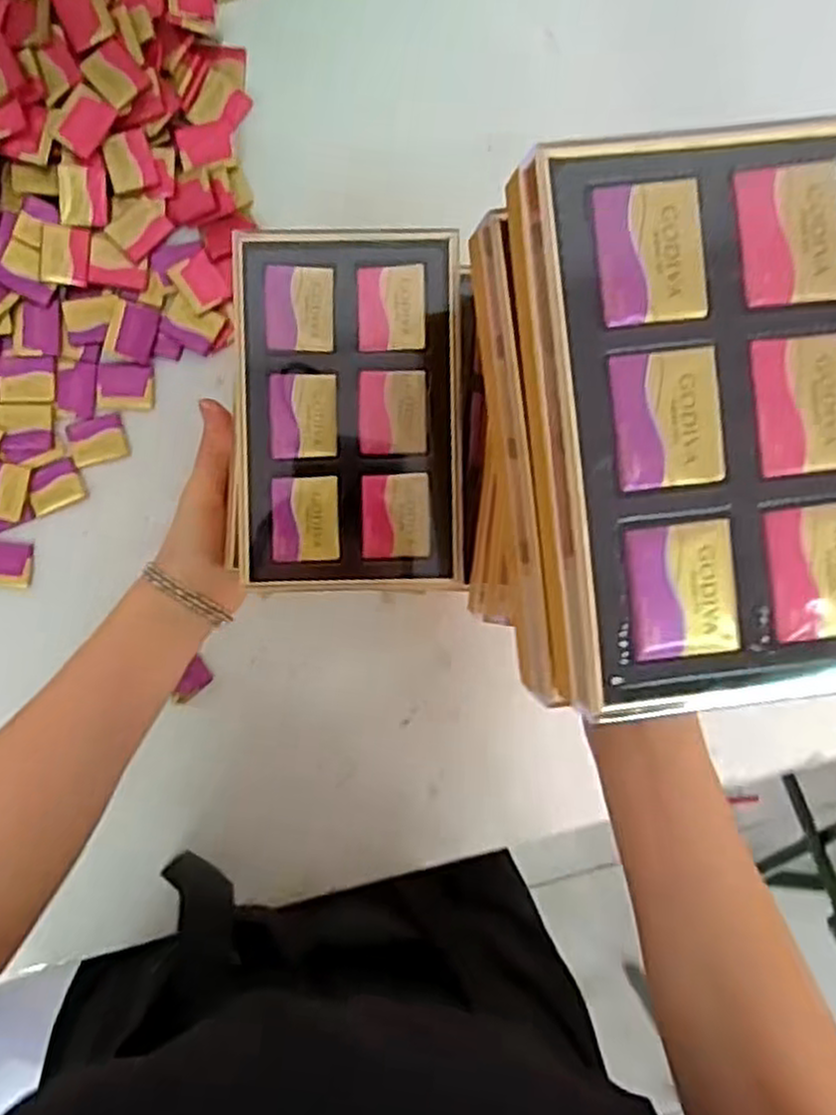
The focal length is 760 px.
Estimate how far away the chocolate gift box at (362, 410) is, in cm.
35.7
